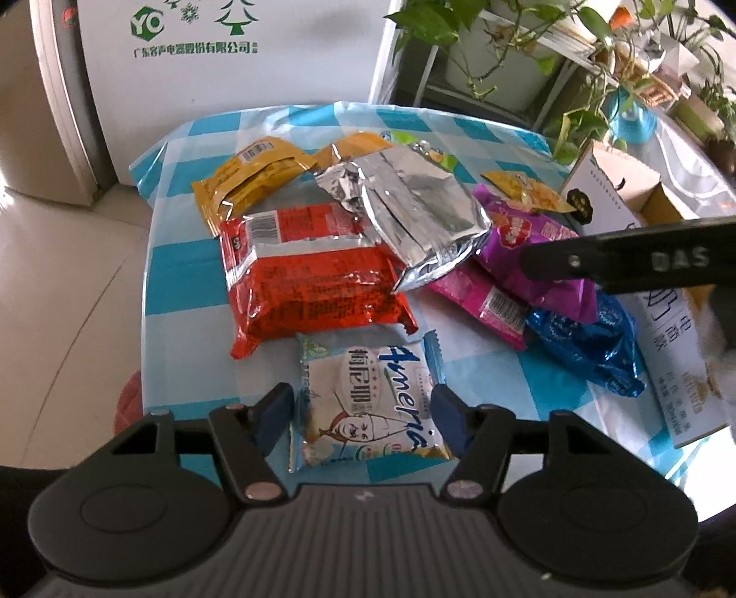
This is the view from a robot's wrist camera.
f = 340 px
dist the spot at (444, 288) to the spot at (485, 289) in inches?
Approximately 1.2 inches
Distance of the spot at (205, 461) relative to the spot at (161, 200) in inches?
Approximately 7.8 inches
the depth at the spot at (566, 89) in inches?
Approximately 17.3 inches
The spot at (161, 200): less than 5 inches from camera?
No
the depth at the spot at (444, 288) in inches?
Approximately 7.8 inches
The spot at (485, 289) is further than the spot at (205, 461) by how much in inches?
Approximately 2.6 inches
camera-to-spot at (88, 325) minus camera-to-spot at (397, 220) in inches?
Approximately 10.4 inches
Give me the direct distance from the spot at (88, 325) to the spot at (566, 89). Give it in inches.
Approximately 36.4 inches
